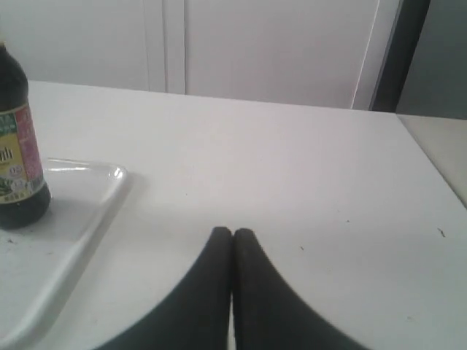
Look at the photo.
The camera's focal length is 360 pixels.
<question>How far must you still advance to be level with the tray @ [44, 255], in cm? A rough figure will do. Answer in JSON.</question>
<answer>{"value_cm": 19}</answer>
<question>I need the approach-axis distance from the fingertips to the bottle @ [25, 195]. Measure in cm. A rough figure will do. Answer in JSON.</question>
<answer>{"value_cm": 22}</answer>
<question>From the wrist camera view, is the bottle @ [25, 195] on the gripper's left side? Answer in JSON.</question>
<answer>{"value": true}</answer>
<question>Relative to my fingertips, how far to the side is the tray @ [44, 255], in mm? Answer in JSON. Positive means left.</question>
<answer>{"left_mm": 175}</answer>
